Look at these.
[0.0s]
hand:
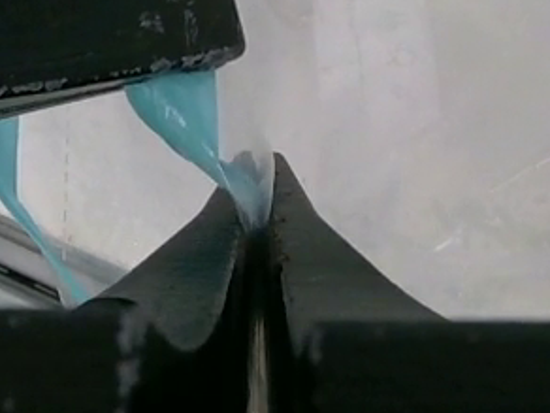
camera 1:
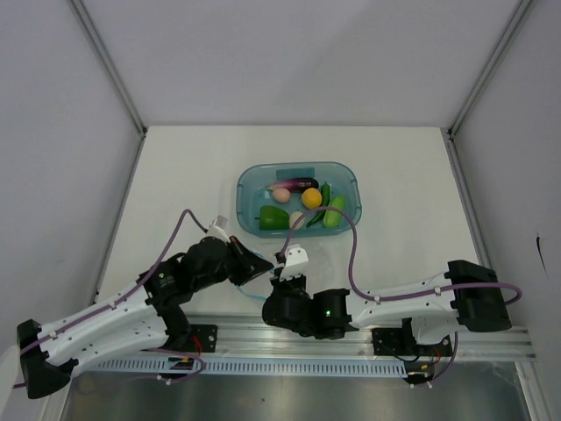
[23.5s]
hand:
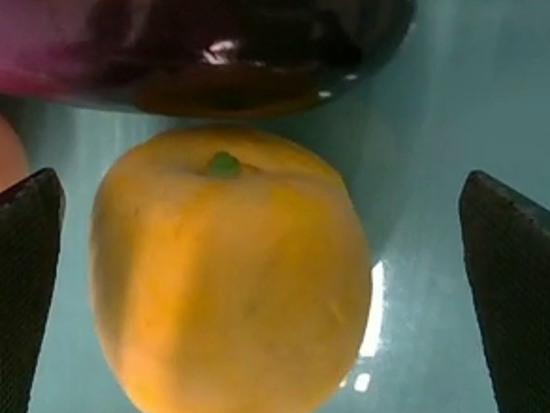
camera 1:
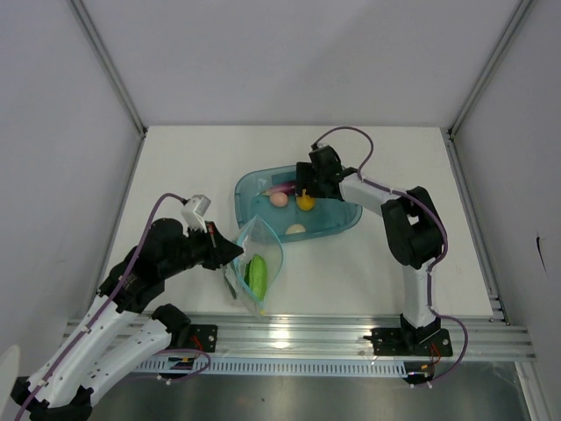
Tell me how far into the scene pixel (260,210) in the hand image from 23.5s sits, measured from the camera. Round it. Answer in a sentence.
Seen from the camera, pixel (260,210) in the hand image from 23.5s lies at a depth of 0.13 m.
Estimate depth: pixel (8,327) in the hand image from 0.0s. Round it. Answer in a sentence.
The z-distance from the camera to pixel (8,327) in the hand image from 0.0s is 0.03 m.
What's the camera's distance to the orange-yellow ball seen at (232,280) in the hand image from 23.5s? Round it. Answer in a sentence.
The orange-yellow ball seen at (232,280) in the hand image from 23.5s appears at a camera distance of 0.13 m.
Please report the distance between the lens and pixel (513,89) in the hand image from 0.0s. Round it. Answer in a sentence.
Relative to the camera, pixel (513,89) in the hand image from 0.0s sits at a depth of 0.27 m.
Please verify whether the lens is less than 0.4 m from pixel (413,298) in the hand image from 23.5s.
yes
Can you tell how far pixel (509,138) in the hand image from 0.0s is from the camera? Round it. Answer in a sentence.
Pixel (509,138) in the hand image from 0.0s has a depth from the camera of 0.27 m.
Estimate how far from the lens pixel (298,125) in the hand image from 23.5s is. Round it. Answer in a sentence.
Pixel (298,125) in the hand image from 23.5s appears at a camera distance of 0.18 m.
